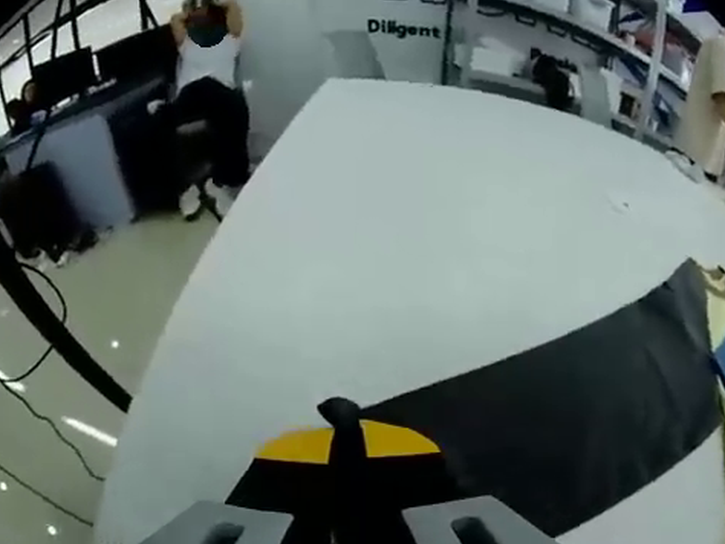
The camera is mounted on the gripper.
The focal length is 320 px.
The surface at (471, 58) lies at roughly 151.0 cm from the camera.
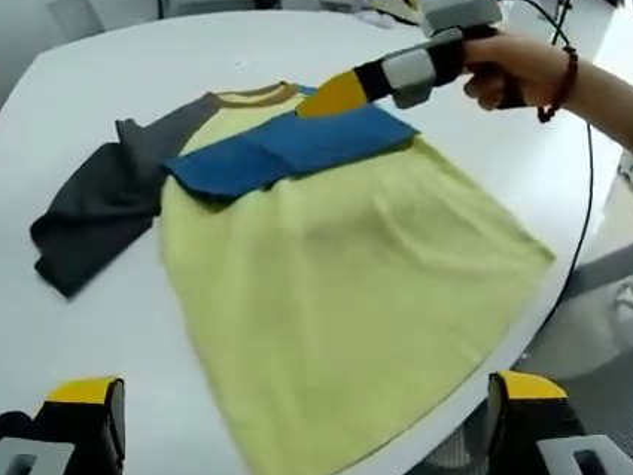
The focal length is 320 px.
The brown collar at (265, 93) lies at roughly 41.4 cm from the camera.
